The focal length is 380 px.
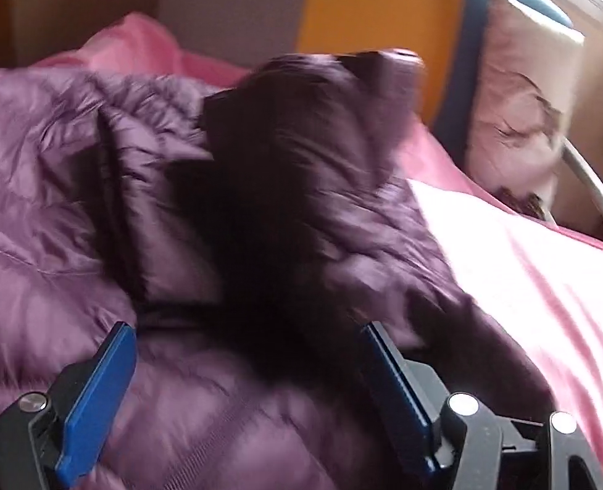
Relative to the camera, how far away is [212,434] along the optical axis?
0.129 meters

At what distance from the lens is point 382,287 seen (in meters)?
0.158

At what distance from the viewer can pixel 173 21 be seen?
807 mm

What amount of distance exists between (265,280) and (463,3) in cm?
99.1

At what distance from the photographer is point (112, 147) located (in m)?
0.179

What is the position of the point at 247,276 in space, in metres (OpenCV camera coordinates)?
(-0.026, 0.015, 0.182)

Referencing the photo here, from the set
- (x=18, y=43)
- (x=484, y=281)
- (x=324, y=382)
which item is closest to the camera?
(x=324, y=382)

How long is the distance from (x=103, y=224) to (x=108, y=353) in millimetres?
95

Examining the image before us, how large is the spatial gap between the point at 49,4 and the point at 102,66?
836 mm

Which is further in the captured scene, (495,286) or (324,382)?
(495,286)

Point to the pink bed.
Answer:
(573, 314)

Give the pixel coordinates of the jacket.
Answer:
(11, 215)

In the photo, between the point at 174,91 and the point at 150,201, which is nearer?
the point at 150,201

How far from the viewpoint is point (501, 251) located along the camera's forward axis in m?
0.375

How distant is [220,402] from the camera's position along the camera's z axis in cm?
14.1

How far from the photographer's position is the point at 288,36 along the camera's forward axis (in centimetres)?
84.0

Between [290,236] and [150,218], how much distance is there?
0.064m

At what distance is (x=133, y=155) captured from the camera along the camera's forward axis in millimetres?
178

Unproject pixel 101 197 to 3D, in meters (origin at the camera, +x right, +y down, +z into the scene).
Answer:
(-0.099, -0.023, 0.171)
